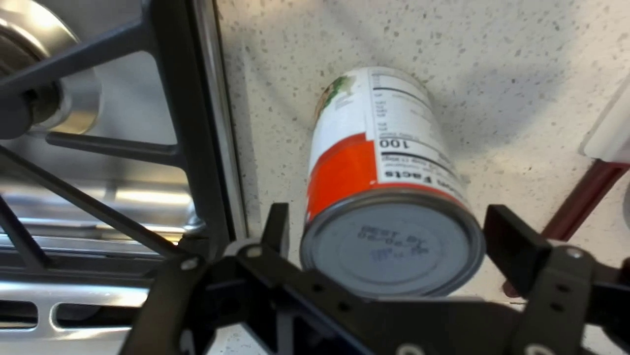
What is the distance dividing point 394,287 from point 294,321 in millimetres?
79

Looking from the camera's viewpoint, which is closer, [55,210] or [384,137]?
[384,137]

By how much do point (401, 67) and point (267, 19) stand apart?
0.262 ft

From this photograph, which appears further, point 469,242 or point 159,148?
point 159,148

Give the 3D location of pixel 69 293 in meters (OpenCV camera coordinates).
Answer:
(-0.190, 0.088, 0.277)

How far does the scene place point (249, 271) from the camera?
0.352ft

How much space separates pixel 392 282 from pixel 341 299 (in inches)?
3.10

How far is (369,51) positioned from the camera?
0.20 m

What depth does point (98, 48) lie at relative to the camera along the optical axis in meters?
0.16

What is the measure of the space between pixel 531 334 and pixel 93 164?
32.1cm

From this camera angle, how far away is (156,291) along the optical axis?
9.6 cm

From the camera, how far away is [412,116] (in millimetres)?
169

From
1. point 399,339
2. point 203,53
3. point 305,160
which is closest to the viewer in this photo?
point 399,339

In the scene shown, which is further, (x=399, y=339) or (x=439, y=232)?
(x=439, y=232)

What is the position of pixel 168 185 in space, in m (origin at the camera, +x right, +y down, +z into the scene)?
(-0.125, 0.005, 0.302)

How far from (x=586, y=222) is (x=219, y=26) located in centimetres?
30.2

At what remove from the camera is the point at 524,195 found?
268 millimetres

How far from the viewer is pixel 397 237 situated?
140 millimetres

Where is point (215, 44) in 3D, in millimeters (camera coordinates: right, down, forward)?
(-54, -71, 191)

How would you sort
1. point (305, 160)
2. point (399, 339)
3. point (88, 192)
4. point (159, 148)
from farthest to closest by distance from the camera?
1. point (88, 192)
2. point (305, 160)
3. point (159, 148)
4. point (399, 339)

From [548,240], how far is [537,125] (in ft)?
0.43

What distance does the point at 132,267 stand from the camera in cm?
28.3

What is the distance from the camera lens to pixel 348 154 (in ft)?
0.49
